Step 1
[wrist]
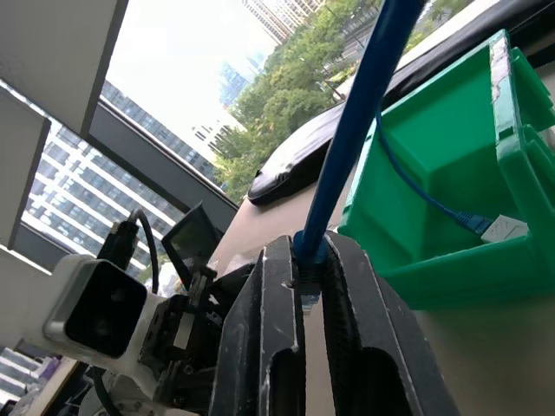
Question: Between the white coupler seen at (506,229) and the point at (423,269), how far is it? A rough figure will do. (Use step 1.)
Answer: Approximately 5 centimeters.

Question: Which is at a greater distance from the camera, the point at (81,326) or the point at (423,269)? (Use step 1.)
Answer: the point at (423,269)

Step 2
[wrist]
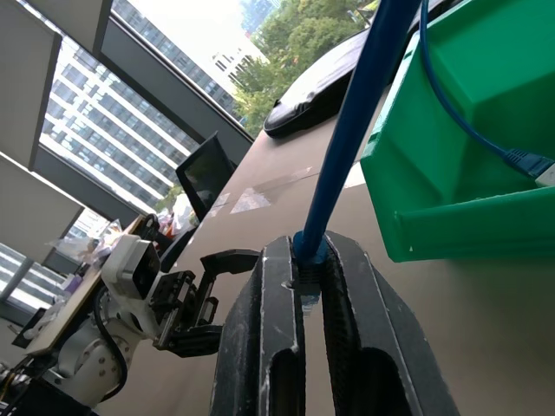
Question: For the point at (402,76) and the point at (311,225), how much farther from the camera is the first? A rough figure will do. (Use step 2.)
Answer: Estimated 15 centimeters.

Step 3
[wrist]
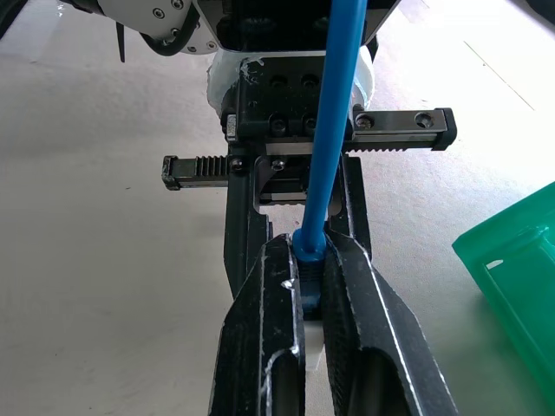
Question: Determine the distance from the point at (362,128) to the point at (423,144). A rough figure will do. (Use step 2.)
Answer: Roughly 18 centimeters in a straight line.

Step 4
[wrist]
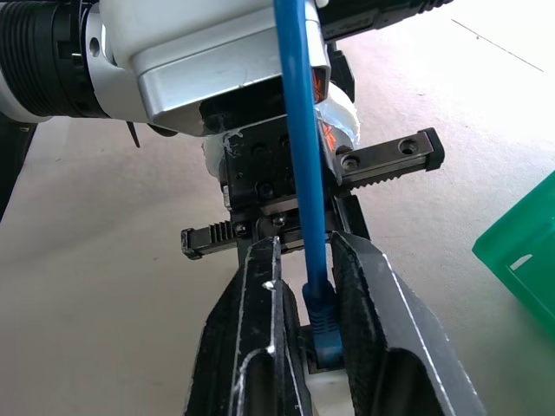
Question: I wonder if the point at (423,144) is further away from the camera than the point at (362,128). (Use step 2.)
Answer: yes

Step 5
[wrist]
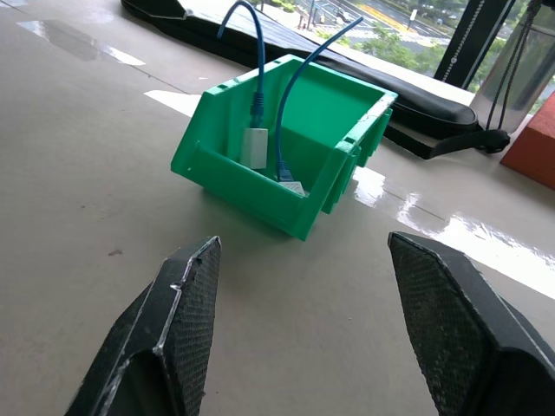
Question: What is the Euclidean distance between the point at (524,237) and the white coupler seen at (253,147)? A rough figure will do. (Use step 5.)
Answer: That's roughly 26 centimeters.

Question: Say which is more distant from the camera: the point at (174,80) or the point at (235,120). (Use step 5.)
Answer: Looks like the point at (174,80).

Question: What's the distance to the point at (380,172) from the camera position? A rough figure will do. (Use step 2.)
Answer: Depth: 20 centimeters.

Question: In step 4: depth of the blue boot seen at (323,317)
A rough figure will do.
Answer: About 9 centimeters from the camera.

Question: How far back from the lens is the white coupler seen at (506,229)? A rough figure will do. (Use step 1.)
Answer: Estimated at 19 centimeters.

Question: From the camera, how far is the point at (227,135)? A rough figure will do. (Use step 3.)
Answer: It's about 11 centimeters away.

